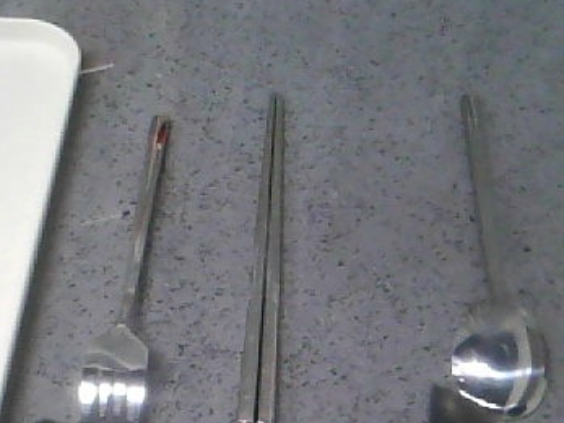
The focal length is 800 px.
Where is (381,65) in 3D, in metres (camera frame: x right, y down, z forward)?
(0.053, -0.078, 0.439)

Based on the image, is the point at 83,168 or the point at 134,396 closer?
the point at 134,396

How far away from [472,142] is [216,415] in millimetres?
191

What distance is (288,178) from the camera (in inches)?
14.98

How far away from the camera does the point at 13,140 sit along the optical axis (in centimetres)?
38.4

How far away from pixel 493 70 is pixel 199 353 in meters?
0.23

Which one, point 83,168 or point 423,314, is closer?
point 423,314

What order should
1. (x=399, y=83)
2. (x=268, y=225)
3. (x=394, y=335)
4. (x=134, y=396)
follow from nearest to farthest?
1. (x=134, y=396)
2. (x=394, y=335)
3. (x=268, y=225)
4. (x=399, y=83)

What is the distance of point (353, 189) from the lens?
37.7 cm

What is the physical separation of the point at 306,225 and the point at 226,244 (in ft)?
0.12

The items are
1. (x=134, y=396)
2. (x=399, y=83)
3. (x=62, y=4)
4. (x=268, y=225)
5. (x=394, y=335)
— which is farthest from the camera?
(x=62, y=4)

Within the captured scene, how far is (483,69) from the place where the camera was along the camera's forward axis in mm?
441

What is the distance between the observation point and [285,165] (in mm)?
386

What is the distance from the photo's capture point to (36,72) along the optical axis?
41.7 centimetres

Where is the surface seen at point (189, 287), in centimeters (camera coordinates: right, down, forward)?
(-3.9, 3.2, 33.5)

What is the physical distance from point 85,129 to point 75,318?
0.370 ft

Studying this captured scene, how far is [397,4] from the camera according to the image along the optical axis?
478mm

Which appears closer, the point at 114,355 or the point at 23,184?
the point at 114,355

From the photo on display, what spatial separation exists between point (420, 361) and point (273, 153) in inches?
5.00

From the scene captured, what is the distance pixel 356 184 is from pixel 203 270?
8.7cm

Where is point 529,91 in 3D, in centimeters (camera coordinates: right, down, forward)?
(12.8, -6.2, 43.0)

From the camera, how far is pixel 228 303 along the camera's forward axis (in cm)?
33.0

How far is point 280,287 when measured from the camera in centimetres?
33.7
